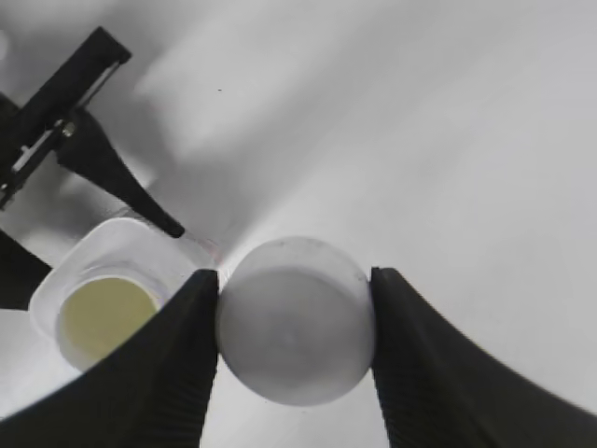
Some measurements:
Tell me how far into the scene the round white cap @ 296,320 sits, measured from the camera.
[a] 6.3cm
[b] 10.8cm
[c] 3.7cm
b
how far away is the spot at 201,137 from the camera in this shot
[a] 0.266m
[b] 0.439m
a
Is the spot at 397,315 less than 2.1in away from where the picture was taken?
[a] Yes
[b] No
b
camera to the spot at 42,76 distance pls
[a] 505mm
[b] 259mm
b
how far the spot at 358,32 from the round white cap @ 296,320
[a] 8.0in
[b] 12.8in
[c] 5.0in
a
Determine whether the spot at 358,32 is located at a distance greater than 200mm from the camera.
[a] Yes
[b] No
a
